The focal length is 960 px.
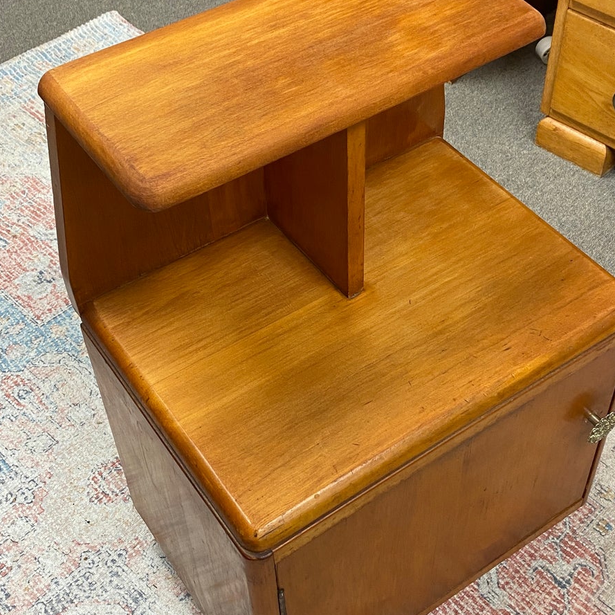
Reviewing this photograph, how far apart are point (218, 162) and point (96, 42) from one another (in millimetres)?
1569

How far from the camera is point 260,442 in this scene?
0.93m

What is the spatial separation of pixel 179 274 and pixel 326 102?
0.31 meters

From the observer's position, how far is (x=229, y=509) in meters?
0.88

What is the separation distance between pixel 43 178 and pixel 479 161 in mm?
872

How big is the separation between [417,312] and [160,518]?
17.7 inches

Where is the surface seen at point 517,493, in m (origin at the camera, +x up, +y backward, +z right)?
(-0.23, -1.18, 0.26)

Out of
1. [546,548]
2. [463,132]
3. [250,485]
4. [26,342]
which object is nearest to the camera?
[250,485]

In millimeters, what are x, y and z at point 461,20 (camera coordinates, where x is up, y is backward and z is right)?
(276, -923, 148)

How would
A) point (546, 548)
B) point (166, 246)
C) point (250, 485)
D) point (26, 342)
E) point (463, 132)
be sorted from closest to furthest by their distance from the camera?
point (250, 485)
point (166, 246)
point (546, 548)
point (26, 342)
point (463, 132)

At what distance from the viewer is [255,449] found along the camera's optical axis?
921mm

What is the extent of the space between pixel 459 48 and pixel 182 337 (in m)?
0.40

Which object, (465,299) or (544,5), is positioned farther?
(544,5)

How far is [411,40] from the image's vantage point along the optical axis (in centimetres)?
90

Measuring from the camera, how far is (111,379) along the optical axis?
1077 millimetres

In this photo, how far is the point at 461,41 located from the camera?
90 cm

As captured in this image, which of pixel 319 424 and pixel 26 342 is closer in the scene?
pixel 319 424

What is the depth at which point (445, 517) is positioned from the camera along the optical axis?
1083 mm

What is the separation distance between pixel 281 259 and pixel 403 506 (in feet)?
0.99

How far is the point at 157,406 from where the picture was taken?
96cm

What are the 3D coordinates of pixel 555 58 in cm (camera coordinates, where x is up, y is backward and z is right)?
(47, -183, 47)

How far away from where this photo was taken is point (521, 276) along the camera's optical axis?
1.06 metres
